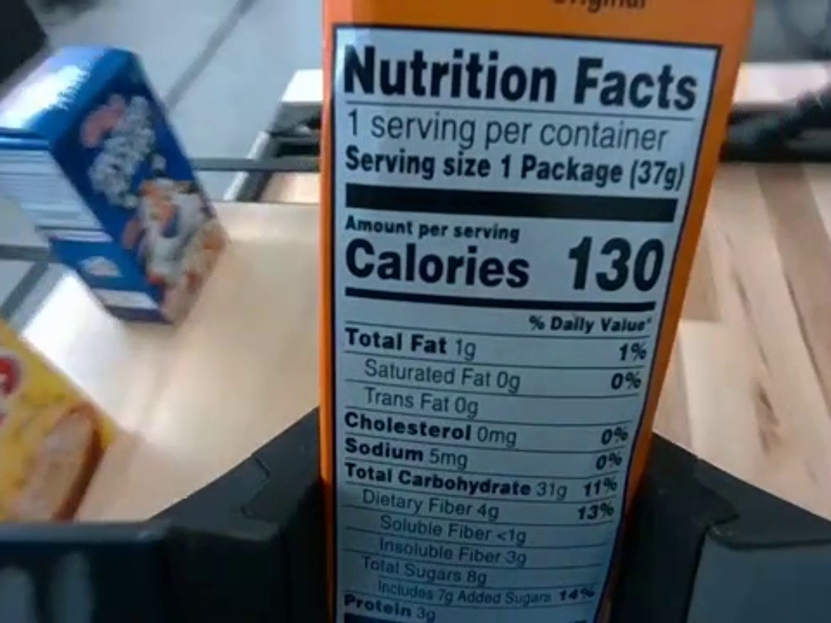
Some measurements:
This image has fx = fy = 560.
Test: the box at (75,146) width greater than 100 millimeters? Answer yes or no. no
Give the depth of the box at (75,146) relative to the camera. 23.1 centimeters, roughly.
